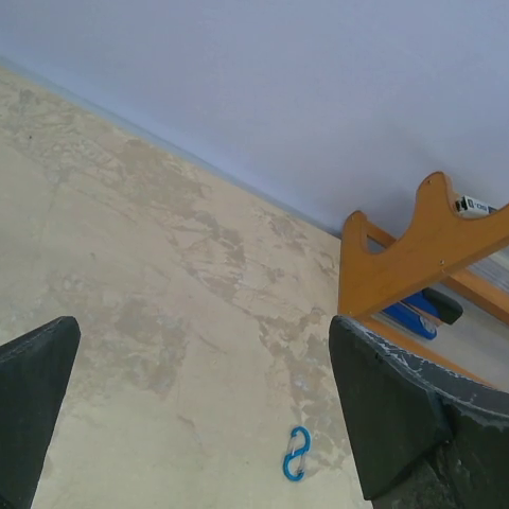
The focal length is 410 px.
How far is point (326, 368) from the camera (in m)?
0.478
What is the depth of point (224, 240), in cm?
49.8
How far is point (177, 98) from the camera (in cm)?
50.7
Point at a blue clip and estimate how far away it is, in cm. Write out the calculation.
Pixel: (294, 453)
Edge pixels: (290, 480), (302, 427)
Size in pixels = √((302 − 290)² + (480 − 427)²) = 54 px
Actual size ≈ 5.3 cm
Distance from the camera = focal length × actual size ÷ size in pixels = 410 × 5.3 ÷ 54 = 40.2 cm
